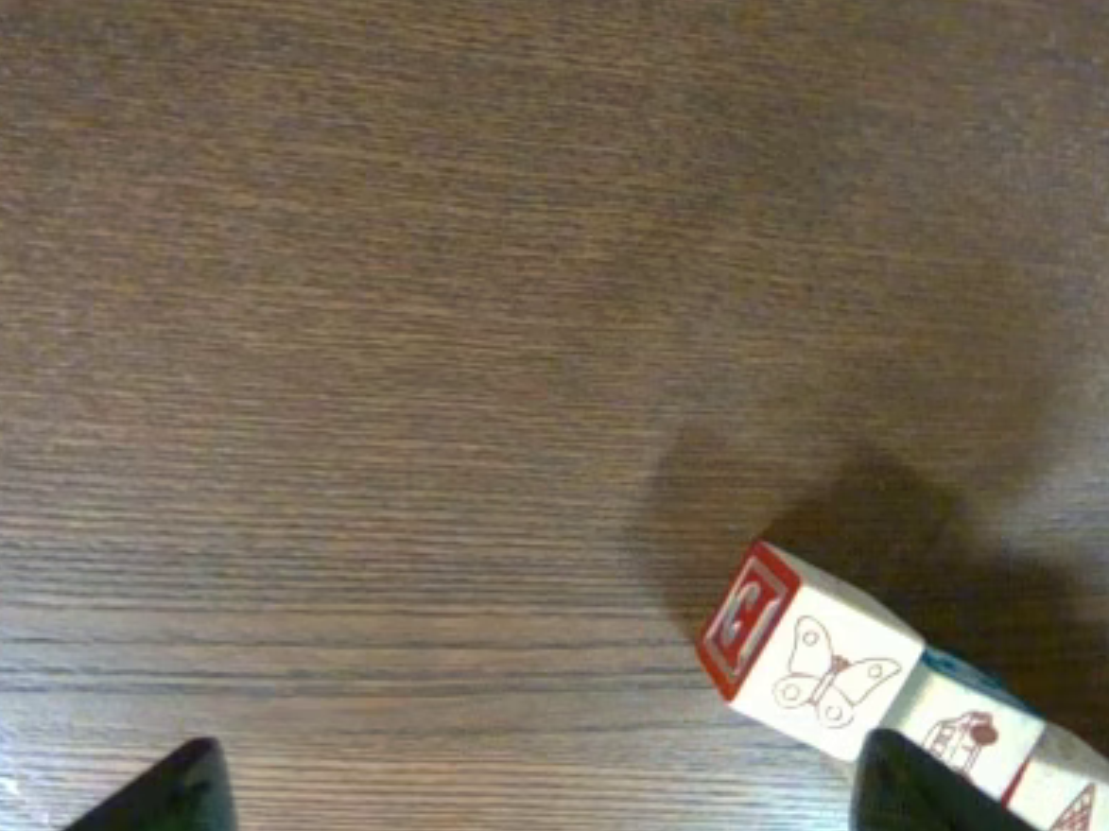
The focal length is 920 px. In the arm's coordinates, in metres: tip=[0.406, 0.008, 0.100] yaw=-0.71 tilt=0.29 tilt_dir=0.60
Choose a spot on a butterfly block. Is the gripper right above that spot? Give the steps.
Butterfly block: pixel (809, 653)
Going straight down, the gripper lands at: (507, 526)
Gap right in the image ~ 0.059 m
Gap up in the image ~ -0.019 m
Image right, in the arm's axes = (cos(yaw), sin(yaw)) = (cos(-0.71), sin(-0.71)) = (0.758, -0.652)
Image up, in the arm's axes = (-sin(yaw), cos(yaw)) = (0.652, 0.758)
Move = gap right * image right + gap up * image up = 0.059 * (0.758, -0.652) + (-0.019) * (0.652, 0.758) = (0.032, -0.053) m
New position = tip + move = (0.406, 0.008) + (0.032, -0.053) = (0.438, -0.045) m
Distance to move = sqrt(0.032**2 + (-0.053)**2) = 0.062 m
Lined up (within 0.02 m)? 0.062 >= 0.02, so no
